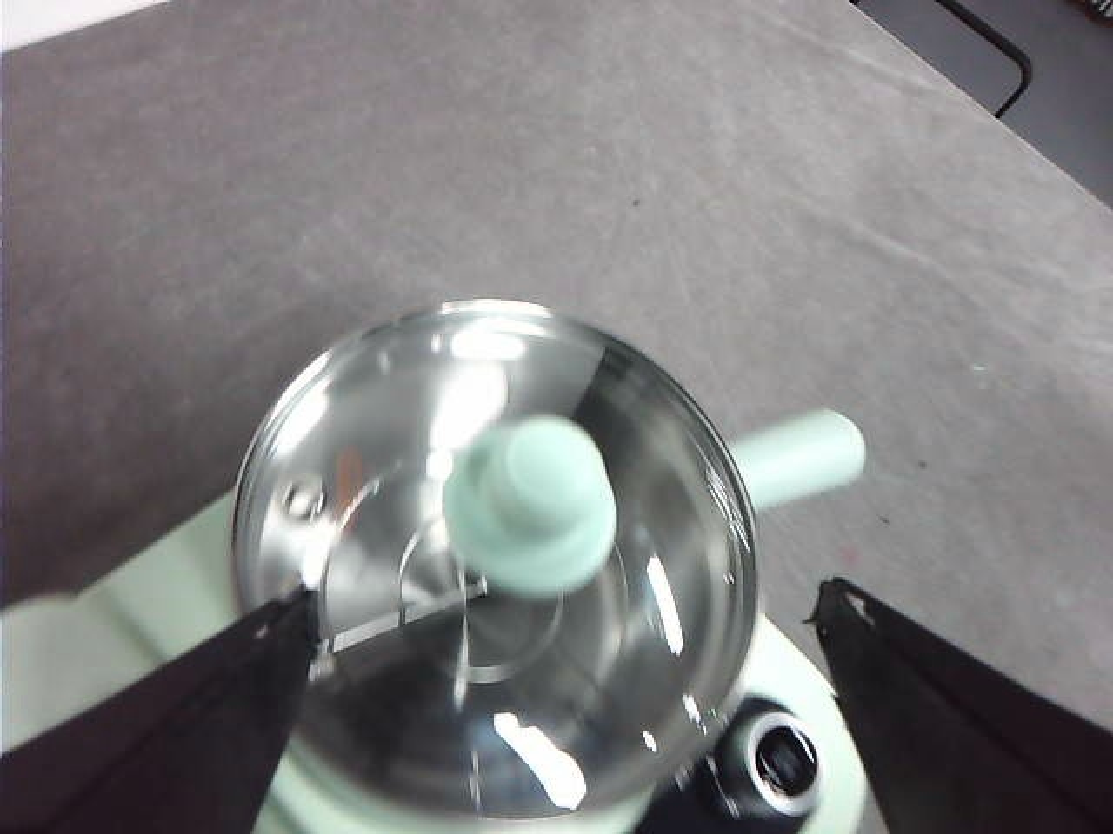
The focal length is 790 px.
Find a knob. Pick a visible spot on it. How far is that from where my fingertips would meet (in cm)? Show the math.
Where the fingertips would meet: pixel (575, 607), depth ≈ 12.3 cm
Knob: pixel (526, 504), depth ≈ 19.9 cm
Ahead = object depth − fingertip depth = 19.9 − 12.3 = 7.6 cm
Right of the fingertips ≈ -1.2 cm
Down from the fingertips ≈ -0.8 cm
Straight-line distance = √(ahead² + right² + down²) = √(7.6² + (-1.2)² + (-0.8)²) = 7.7 cm
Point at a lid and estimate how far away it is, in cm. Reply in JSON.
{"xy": [496, 556], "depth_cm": 20.9}
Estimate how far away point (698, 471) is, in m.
0.27
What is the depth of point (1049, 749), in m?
0.07
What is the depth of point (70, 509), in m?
0.34
